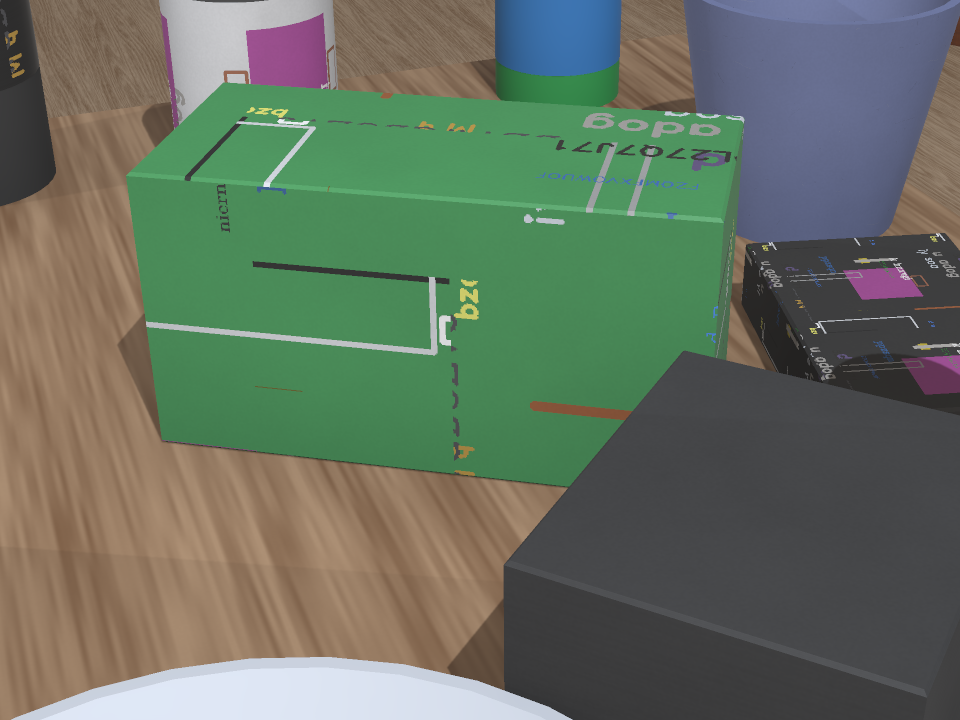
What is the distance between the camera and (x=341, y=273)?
0.369 m

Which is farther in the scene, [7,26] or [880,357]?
[7,26]

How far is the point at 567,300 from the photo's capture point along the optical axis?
1.180 feet

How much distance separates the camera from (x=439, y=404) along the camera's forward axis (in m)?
0.382

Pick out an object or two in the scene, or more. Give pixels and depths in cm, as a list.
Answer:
- box (861, 314): 41.8 cm

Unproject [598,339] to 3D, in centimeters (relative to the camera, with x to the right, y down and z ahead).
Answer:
(2.8, -0.5, 36.3)

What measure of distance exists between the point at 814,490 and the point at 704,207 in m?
0.080

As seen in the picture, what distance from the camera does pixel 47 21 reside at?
329.0 centimetres

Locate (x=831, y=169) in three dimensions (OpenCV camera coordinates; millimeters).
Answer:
(109, -59, 482)

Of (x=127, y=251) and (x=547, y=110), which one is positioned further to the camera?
(x=127, y=251)

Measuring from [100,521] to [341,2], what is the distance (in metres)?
3.119

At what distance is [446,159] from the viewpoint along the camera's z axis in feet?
1.224

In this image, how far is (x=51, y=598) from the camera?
13.82 inches

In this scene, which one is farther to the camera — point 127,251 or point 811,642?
point 127,251

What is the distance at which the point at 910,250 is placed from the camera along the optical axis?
17.78 inches

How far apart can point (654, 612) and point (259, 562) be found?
0.412 feet

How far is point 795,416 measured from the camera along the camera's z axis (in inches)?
12.51

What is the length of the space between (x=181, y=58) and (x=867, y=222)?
228 mm
